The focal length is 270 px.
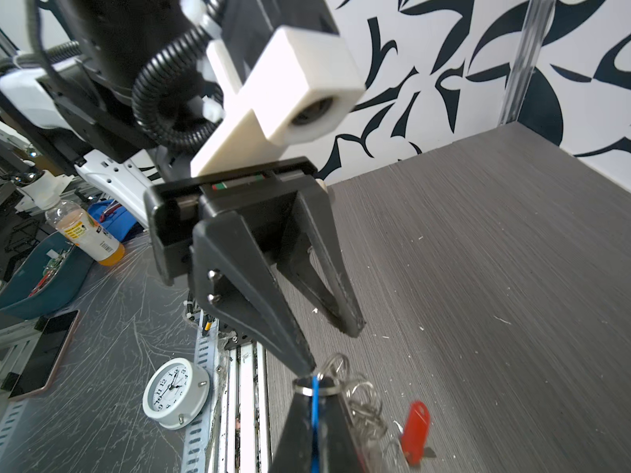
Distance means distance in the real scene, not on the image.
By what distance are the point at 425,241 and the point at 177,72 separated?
1.610 feet

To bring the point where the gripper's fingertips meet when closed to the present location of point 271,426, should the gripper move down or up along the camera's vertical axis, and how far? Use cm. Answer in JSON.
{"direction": "down", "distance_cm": 20.4}

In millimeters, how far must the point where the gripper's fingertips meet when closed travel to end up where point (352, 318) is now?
54

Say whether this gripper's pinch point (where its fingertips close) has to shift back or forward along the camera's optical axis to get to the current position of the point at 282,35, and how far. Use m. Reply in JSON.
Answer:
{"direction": "back", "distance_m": 0.017}

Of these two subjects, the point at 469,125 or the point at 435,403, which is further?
the point at 469,125

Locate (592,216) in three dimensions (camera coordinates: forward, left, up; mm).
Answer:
(473, -494, 32)

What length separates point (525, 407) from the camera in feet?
1.08

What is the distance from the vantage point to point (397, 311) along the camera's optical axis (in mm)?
442

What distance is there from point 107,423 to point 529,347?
0.66m

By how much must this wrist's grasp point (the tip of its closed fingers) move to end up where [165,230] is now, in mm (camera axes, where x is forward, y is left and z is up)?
(34, 71, 54)

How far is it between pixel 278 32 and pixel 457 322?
0.44 meters

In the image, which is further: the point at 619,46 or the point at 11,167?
the point at 11,167

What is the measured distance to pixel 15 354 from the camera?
1.831 ft

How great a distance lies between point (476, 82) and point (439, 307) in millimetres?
564

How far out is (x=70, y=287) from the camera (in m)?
0.62

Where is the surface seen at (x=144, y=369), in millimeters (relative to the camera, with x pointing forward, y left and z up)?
(475, 309, -226)

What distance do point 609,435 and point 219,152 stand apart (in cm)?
48.3

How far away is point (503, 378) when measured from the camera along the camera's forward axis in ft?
1.15

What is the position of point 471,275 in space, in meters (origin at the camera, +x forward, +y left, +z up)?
(0.453, -0.267, -0.064)

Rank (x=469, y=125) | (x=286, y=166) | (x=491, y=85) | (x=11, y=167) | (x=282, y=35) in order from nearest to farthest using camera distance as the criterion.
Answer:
(x=282, y=35)
(x=286, y=166)
(x=491, y=85)
(x=469, y=125)
(x=11, y=167)

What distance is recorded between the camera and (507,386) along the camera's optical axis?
0.35m

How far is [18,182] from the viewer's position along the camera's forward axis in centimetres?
94.4

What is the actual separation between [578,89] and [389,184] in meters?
0.41

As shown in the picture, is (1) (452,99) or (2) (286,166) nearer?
(2) (286,166)

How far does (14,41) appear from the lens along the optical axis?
0.47m

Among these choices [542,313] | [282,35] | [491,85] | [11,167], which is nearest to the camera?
[282,35]

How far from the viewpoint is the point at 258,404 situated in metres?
0.40
